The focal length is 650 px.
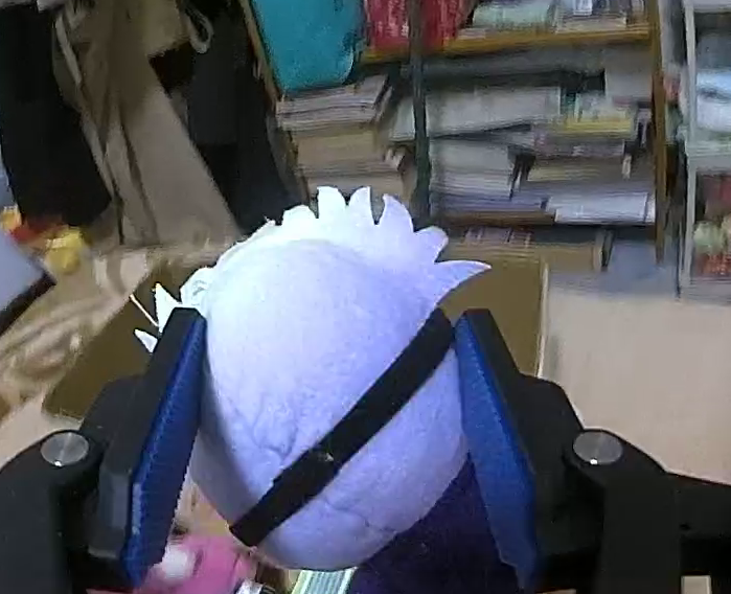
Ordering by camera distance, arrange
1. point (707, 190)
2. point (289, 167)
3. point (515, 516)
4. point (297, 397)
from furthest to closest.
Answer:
point (289, 167)
point (707, 190)
point (297, 397)
point (515, 516)

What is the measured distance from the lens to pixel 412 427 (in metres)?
0.114

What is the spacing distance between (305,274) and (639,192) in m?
1.045

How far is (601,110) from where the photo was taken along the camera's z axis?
997 mm

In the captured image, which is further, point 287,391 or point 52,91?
point 52,91

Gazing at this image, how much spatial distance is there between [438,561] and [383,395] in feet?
0.136

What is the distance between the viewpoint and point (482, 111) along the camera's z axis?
1053mm

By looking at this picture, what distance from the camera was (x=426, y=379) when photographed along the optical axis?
4.58 inches

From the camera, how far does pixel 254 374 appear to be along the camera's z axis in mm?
112

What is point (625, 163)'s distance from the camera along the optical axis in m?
1.021

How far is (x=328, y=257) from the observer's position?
0.412ft

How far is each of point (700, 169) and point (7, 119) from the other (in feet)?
3.771

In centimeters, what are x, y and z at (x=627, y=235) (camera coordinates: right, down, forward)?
(47.6, -9.5, 110.3)

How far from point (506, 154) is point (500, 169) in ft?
0.102

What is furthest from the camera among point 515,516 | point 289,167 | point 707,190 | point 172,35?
point 289,167

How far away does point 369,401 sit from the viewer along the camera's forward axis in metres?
0.111

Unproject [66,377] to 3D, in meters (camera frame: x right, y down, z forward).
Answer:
(-0.162, 0.050, 0.329)

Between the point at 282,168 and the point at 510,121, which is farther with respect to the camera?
the point at 282,168

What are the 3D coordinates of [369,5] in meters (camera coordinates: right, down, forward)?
(0.010, -0.466, 0.966)

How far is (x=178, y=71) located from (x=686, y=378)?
107.8 centimetres

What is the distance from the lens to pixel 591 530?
0.075 metres

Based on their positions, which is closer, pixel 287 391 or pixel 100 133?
pixel 287 391

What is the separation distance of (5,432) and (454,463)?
0.478 m
